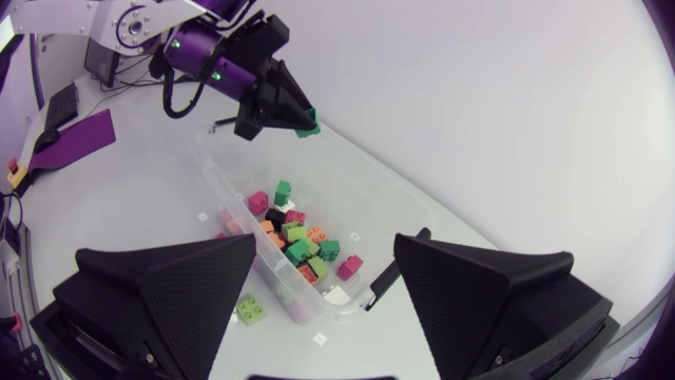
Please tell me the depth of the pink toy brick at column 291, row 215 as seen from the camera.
407 millimetres
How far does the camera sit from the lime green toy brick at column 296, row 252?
324 millimetres
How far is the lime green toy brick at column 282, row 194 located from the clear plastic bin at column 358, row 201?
135 millimetres
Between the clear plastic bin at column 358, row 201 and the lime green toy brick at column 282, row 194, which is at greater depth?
The lime green toy brick
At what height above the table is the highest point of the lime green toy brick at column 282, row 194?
55 millimetres
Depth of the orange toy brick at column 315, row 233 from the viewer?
399 millimetres
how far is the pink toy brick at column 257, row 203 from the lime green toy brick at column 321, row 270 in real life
158 millimetres
